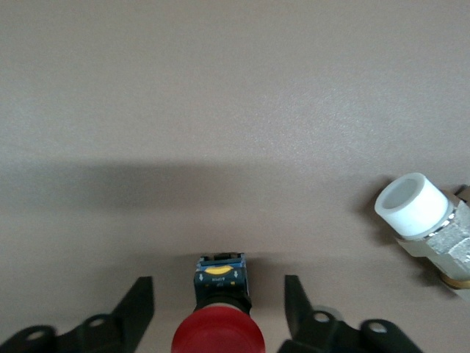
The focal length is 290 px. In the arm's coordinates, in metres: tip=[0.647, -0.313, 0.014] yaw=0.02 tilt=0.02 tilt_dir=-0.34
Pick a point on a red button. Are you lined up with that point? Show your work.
Red button: at (218, 332)
Where the gripper would land: (219, 287)
Offset right in the image ≈ 0.002 m
Offset up in the image ≈ 0.008 m (as if seen from straight overhead; perspective puts the point's pixel below the landing spot)
Image right, in the arm's axes = (cos(yaw), sin(yaw)) = (cos(0.02), sin(0.02)) = (1.000, 0.020)
Image up, in the arm's axes = (-sin(yaw), cos(yaw)) = (-0.020, 1.000)
Move = offset right * image right + offset up * image up = 0.002 * (1.000, 0.020) + 0.008 * (-0.020, 1.000) = (0.002, 0.008) m
Target = tip + move = (0.647, -0.313) + (0.002, 0.008) = (0.649, -0.305) m
Length of the move = sqrt(0.002^2 + 0.008^2) = 0.008 m
Lined up (within 0.02 m)? 0.008 < 0.02, so yes
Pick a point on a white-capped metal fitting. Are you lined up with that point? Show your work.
White-capped metal fitting: at (418, 209)
Where the gripper would land: (219, 287)
Offset right in the image ≈ 0.108 m
Offset up in the image ≈ 0.045 m
Image right, in the arm's axes = (cos(yaw), sin(yaw)) = (cos(0.02), sin(0.02)) = (1.000, 0.020)
Image up, in the arm's axes = (-sin(yaw), cos(yaw)) = (-0.020, 1.000)
Move = offset right * image right + offset up * image up = 0.108 * (1.000, 0.020) + 0.045 * (-0.020, 1.000) = (0.107, 0.047) m
Target = tip + move = (0.647, -0.313) + (0.107, 0.047) = (0.754, -0.266) m
Length of the move = sqrt(0.107^2 + 0.047^2) = 0.117 m
Lined up (within 0.02 m)? 0.117 >= 0.02, so no
